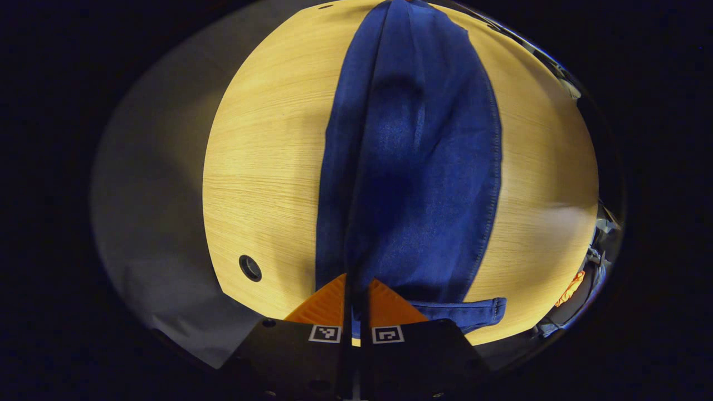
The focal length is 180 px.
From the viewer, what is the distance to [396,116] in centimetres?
15.2

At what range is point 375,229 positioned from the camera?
0.165 m

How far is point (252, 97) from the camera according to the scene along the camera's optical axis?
222 mm

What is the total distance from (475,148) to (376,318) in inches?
7.78

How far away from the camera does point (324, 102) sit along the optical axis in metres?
0.189

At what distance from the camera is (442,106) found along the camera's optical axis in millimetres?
151

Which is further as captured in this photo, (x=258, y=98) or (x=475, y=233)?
(x=258, y=98)

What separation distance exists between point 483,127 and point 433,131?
0.067 m

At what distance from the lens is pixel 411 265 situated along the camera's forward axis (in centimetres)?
16.9

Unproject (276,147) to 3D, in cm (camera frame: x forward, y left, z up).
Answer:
(21.4, 10.8, 8.7)

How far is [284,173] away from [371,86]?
163 millimetres

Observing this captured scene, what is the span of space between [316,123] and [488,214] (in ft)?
0.765

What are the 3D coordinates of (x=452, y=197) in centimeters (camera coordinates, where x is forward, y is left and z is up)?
(16.3, -9.8, 0.7)

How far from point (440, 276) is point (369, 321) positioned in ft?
0.402

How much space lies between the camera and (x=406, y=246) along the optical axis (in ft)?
0.552

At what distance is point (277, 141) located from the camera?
21.2cm

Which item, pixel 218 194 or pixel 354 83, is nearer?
pixel 354 83

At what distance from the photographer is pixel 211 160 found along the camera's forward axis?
0.263 m

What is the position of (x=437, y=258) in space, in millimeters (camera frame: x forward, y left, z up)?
(169, -88, -66)

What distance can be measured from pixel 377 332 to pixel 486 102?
26.5cm
